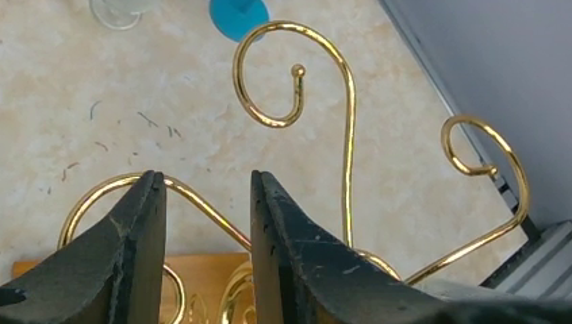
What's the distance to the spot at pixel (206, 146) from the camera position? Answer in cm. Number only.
59.2
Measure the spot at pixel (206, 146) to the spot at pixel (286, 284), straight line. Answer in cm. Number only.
51.4
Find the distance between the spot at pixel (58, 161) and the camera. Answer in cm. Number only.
51.4
